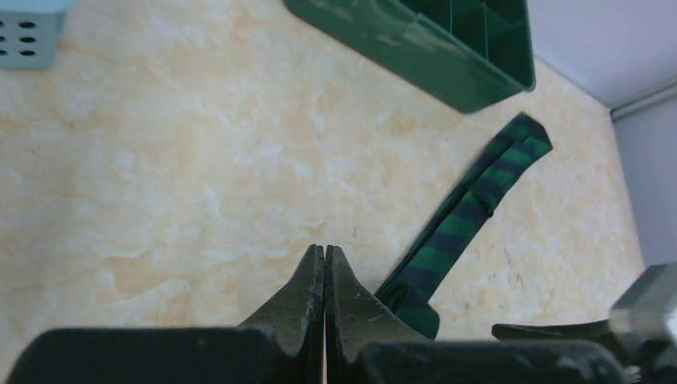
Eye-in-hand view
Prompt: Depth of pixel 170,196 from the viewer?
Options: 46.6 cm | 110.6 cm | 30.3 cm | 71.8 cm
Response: 30.3 cm

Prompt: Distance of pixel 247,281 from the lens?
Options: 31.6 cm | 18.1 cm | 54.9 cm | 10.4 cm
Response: 31.6 cm

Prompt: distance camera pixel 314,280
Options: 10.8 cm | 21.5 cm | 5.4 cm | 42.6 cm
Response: 10.8 cm

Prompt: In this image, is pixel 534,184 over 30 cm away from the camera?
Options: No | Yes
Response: Yes

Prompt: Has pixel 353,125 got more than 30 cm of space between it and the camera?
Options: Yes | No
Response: Yes

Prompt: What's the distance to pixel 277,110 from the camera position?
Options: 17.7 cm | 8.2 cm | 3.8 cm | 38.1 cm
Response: 38.1 cm

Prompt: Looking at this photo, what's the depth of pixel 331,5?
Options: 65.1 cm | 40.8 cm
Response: 40.8 cm

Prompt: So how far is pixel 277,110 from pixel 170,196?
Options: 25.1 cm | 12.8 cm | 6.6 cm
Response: 12.8 cm

